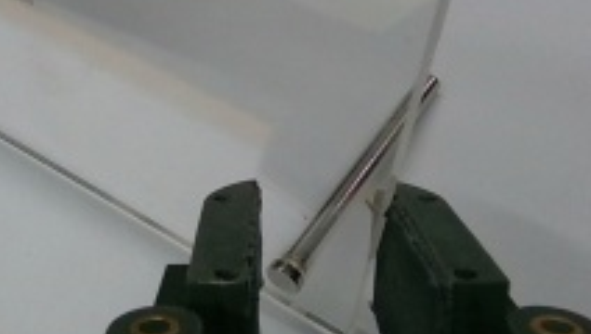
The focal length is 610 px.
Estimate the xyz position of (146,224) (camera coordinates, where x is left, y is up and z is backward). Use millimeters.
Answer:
(41, -16, -166)

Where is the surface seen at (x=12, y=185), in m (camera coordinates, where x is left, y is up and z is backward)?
(0.084, -0.005, -0.176)

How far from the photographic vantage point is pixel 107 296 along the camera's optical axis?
15.9cm

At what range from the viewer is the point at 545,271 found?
0.143 m

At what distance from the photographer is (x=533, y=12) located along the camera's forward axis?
6.98 inches

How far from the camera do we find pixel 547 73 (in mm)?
168

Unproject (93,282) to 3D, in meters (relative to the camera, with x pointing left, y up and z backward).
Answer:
(0.055, -0.031, -0.161)

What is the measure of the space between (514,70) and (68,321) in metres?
0.138

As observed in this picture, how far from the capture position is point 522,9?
17.8 cm

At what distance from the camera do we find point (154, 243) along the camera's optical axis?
165mm

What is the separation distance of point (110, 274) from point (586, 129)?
131mm

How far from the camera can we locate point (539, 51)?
0.171m

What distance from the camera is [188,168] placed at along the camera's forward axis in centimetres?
16.8

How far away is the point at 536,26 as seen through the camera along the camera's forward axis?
0.175 metres
